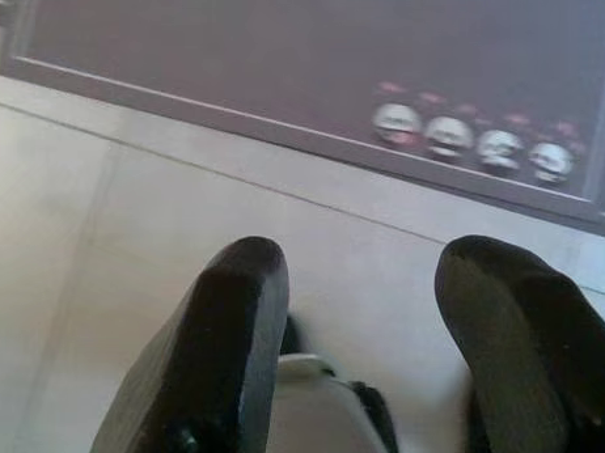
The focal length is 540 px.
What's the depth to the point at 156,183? 65.0 cm
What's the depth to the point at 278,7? 64.3 cm
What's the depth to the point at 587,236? 64.5 cm
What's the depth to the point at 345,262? 64.5 cm
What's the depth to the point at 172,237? 64.9 cm
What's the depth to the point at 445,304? 10.2 cm
